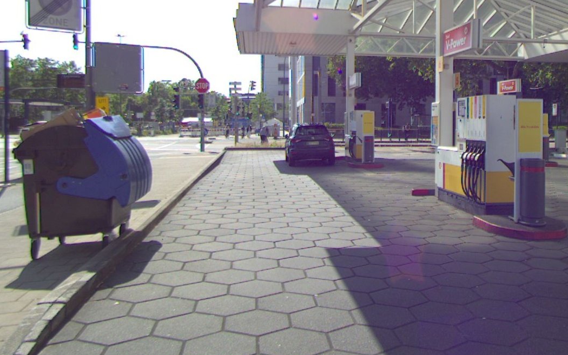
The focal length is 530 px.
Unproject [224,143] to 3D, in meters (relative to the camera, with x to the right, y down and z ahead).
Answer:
(-3.19, -1.85, 30.14)

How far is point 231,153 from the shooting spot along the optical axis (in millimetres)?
23623

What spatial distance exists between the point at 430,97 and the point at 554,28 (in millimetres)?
17262

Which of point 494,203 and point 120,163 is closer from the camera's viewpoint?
point 120,163

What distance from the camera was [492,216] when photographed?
293 inches

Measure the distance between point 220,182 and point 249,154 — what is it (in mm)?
11160

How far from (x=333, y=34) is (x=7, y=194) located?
14.9m

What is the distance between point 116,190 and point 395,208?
4295mm

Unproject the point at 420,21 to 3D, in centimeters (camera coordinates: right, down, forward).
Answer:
(683, -752, 2567)

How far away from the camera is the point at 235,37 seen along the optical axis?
25059 mm

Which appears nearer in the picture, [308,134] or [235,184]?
[235,184]

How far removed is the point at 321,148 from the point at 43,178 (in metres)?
13.6

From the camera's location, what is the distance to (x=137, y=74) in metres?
12.8

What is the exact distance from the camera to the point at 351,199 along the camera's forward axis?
973 centimetres

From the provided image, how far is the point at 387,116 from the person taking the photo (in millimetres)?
73344

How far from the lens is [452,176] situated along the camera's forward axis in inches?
375

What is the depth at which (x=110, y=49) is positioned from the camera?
12464 millimetres

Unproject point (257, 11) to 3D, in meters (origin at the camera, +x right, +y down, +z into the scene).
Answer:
(-0.99, -6.21, 20.70)

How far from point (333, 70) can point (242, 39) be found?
47.2 meters

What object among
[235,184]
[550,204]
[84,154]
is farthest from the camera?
[235,184]

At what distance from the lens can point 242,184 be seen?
39.1ft

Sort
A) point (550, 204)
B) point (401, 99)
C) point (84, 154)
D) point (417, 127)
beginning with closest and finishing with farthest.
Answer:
point (84, 154), point (550, 204), point (417, 127), point (401, 99)
